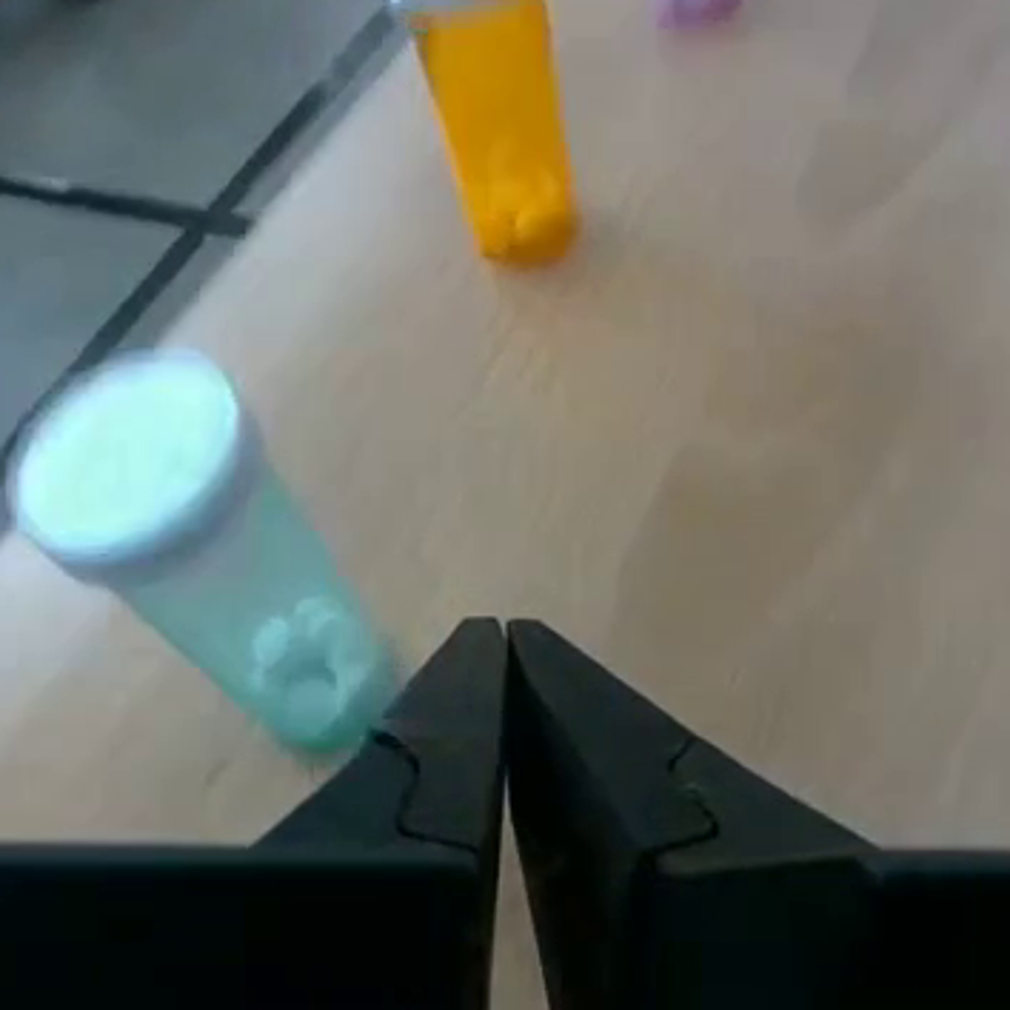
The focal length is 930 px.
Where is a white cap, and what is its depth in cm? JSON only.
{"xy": [138, 457], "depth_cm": 9.8}
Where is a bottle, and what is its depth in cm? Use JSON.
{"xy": [489, 149], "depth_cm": 17.1}
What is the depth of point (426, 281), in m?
0.193
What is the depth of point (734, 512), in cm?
14.3
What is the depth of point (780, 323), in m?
0.162
